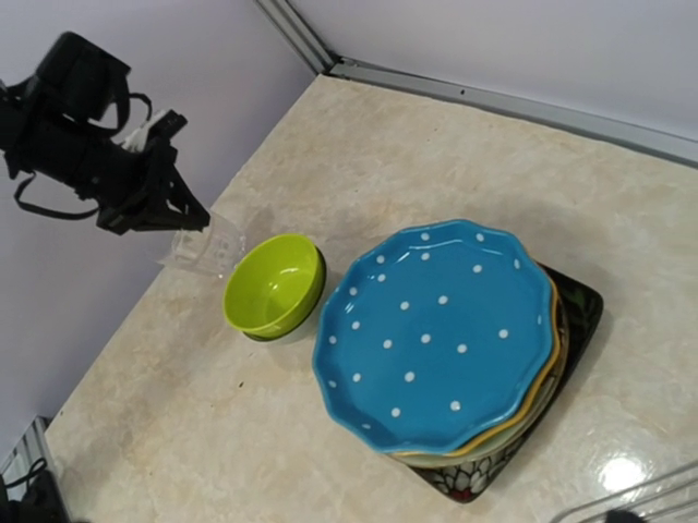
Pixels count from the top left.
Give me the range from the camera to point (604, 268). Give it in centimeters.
Approx. 43.4 cm.
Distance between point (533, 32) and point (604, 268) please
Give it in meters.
Approx. 0.234 m.
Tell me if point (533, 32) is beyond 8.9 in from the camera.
Yes.
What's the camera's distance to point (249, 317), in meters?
Approx. 0.560 m.
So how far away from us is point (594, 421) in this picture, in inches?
Approx. 14.9 in.
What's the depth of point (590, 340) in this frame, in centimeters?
Approx. 41.1 cm.
